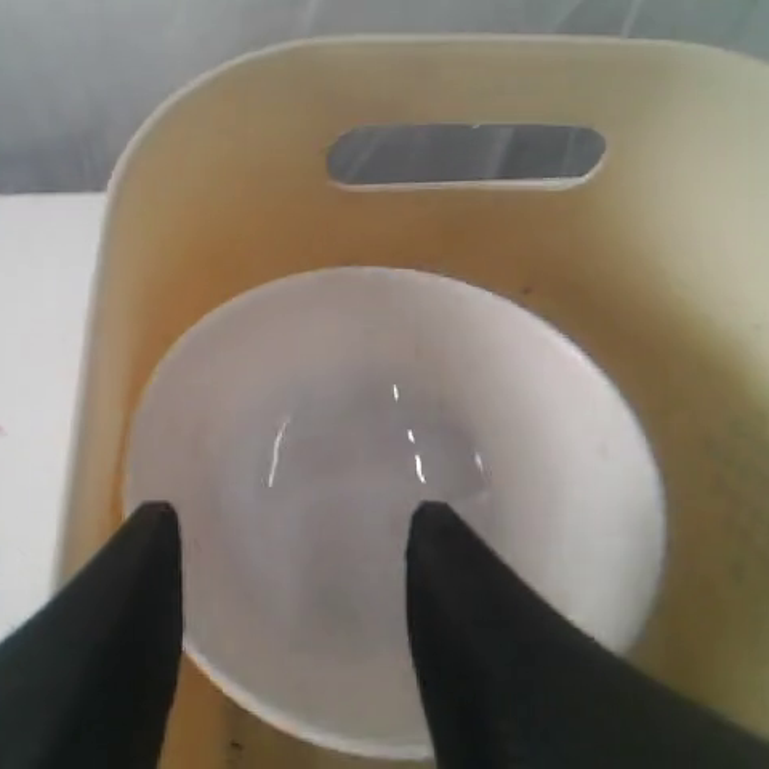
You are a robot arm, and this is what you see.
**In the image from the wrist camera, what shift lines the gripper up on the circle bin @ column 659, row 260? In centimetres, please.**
10.7 to the right and 1.5 up

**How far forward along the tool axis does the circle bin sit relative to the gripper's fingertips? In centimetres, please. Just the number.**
12.4

